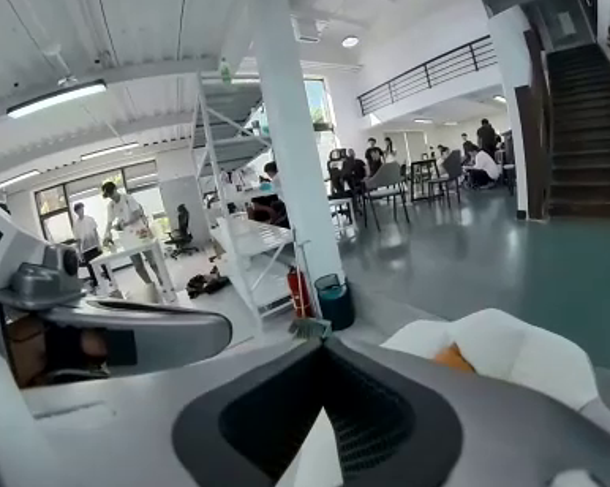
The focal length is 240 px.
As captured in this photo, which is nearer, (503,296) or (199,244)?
(503,296)

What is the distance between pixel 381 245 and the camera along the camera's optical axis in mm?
2216

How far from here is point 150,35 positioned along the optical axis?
1.694m

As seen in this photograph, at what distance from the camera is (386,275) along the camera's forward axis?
1.594 meters

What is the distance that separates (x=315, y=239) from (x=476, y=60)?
647.0cm

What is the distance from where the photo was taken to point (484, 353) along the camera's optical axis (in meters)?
0.527

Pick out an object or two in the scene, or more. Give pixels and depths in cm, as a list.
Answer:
- chair (517, 351): 45.4 cm

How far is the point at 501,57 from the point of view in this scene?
4.787 ft

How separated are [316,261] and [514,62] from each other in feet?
9.656

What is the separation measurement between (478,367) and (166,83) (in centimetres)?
425.7

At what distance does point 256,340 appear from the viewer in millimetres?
1709

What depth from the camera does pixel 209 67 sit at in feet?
8.029

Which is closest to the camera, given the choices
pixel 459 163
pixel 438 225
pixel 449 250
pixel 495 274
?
pixel 495 274

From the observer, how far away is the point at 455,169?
9.226 ft

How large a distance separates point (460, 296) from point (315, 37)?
6.920 meters

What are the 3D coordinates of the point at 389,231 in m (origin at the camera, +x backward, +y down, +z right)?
(-2.596, -0.128, 0.957)

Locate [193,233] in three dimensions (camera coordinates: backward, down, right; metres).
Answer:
(-5.801, -0.229, -2.803)

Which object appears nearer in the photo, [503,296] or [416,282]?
[503,296]
